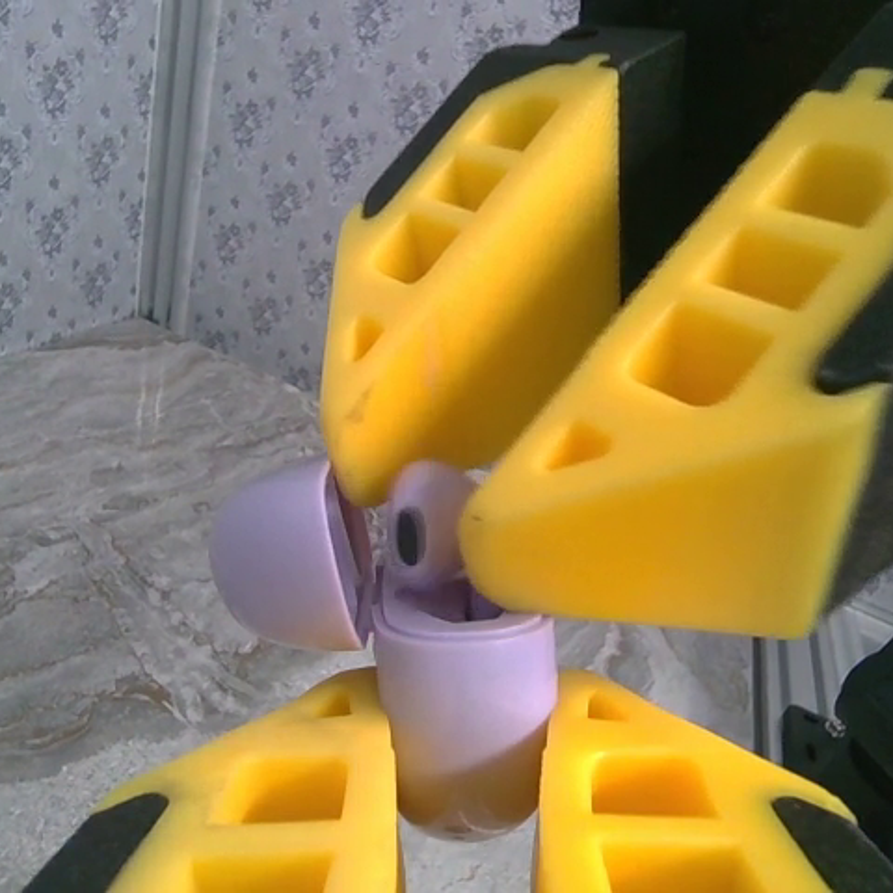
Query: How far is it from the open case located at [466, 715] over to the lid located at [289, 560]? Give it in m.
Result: It's about 0.024 m.
